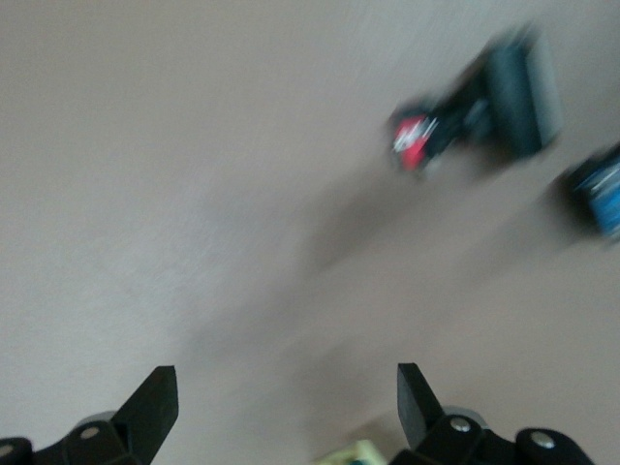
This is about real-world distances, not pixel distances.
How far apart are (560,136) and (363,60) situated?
10.2cm

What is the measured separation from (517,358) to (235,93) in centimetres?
21.7

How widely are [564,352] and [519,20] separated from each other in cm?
17.6

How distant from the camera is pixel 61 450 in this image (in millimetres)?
98

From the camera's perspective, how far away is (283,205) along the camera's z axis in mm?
210

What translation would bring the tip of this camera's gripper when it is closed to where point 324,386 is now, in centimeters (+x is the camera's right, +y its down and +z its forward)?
(1.8, 3.8, 7.6)

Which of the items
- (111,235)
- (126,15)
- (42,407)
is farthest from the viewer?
(42,407)

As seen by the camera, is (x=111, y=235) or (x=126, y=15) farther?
(x=111, y=235)

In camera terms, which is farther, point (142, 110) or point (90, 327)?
point (90, 327)

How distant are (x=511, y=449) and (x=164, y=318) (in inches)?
8.20

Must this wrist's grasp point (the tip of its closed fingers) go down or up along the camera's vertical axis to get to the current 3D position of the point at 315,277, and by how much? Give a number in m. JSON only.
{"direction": "up", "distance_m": 0.034}

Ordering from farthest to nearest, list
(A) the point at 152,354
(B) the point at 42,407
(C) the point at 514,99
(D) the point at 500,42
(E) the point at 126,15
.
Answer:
(B) the point at 42,407, (A) the point at 152,354, (E) the point at 126,15, (D) the point at 500,42, (C) the point at 514,99

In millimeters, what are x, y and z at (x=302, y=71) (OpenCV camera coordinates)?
(-5, -82, 189)

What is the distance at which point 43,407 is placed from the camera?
283 mm

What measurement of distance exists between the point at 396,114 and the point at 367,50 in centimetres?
3.4

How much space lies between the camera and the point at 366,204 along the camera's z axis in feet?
0.666

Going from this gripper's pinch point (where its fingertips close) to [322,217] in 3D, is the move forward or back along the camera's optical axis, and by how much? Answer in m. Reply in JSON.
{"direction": "forward", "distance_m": 0.045}

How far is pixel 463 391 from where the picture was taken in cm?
22.6

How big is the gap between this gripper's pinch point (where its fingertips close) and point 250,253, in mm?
80

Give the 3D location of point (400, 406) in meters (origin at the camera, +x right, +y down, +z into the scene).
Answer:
(0.034, 0.067, 0.145)

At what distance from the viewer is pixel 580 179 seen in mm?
167

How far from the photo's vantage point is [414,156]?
17.8cm

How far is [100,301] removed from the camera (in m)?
0.247

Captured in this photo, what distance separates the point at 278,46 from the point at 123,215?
0.134 m

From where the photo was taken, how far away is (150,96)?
0.204 m

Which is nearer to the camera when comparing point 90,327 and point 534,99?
point 534,99

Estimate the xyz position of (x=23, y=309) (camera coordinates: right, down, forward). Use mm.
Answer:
(-201, 53, 259)
